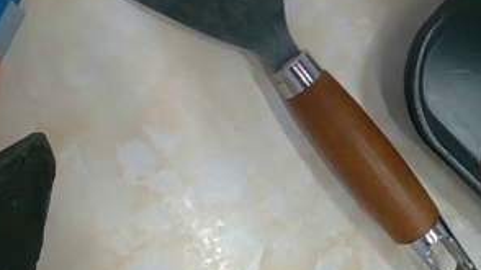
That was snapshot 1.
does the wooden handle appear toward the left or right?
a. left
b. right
b
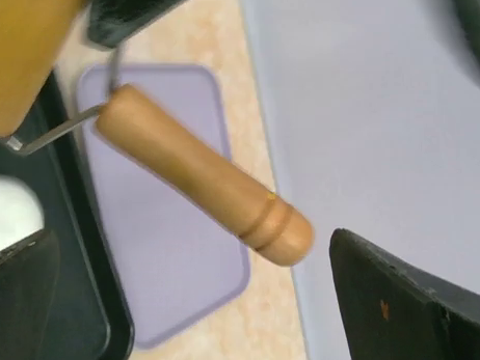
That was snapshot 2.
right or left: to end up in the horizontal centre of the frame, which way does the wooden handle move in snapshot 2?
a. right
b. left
a
